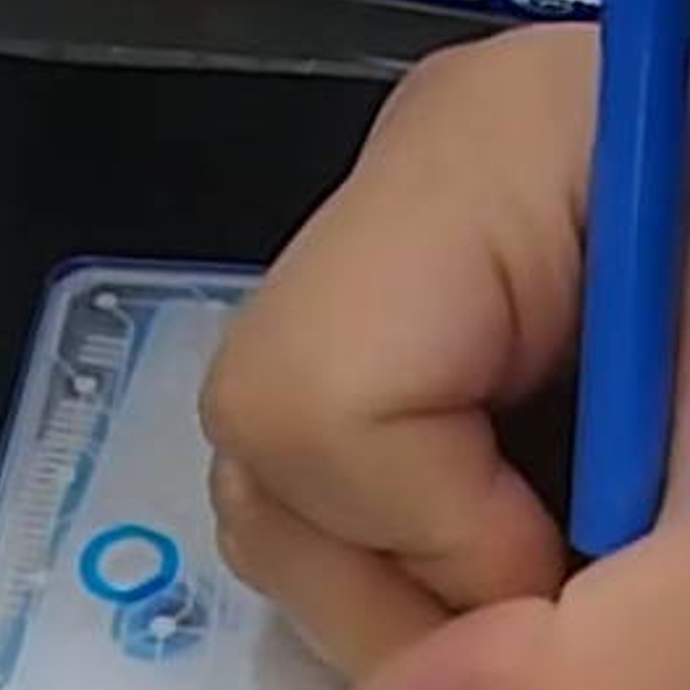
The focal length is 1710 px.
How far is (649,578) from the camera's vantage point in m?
0.151

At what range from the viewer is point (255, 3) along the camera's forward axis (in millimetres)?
385

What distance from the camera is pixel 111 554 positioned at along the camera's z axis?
22.0cm

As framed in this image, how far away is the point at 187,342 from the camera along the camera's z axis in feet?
0.815

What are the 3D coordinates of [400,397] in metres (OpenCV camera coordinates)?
(0.005, 0.005, 0.150)

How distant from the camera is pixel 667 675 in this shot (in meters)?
0.147

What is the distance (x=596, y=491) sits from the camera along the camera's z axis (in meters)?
0.161

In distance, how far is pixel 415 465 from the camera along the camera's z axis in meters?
0.153

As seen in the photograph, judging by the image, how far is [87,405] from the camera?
0.782 feet

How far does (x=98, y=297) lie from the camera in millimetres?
253
